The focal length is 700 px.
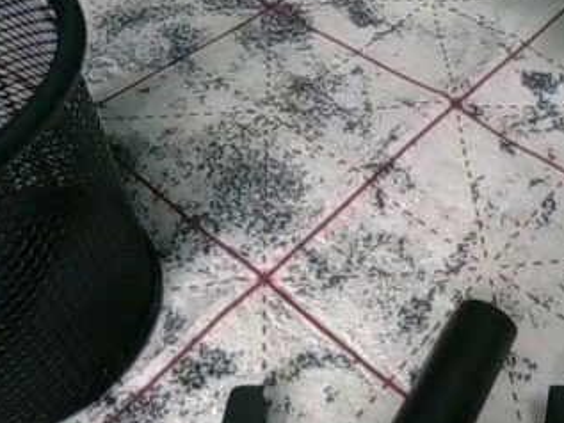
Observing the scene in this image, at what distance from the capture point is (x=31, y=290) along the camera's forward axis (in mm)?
159

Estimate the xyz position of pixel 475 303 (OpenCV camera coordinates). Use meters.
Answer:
(0.054, 0.026, 0.190)

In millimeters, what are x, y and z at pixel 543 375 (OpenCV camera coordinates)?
(73, 46, 190)

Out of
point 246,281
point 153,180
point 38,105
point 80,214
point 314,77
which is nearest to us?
point 38,105

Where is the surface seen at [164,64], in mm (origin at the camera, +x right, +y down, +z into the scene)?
(-45, -57, 279)

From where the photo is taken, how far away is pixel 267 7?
297mm

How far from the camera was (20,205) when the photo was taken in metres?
0.144

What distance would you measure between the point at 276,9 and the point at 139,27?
2.23 inches

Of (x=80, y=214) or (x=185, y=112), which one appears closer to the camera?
(x=80, y=214)

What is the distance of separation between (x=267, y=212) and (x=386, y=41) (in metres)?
0.096

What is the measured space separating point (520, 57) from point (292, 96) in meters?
0.092

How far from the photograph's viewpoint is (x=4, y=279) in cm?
15.2

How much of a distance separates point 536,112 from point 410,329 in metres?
0.103

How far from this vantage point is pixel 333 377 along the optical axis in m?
0.196

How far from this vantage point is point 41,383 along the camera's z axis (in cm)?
18.2

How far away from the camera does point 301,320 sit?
0.207 meters

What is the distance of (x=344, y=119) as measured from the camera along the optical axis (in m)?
0.254

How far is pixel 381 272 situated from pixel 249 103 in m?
0.087

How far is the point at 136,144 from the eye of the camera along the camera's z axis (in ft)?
0.832

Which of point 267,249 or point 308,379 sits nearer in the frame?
point 308,379

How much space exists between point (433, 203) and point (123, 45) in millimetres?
143

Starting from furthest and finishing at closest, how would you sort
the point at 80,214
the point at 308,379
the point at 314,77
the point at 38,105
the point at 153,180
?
the point at 314,77 > the point at 153,180 > the point at 308,379 > the point at 80,214 > the point at 38,105

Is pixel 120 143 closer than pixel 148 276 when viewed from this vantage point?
No
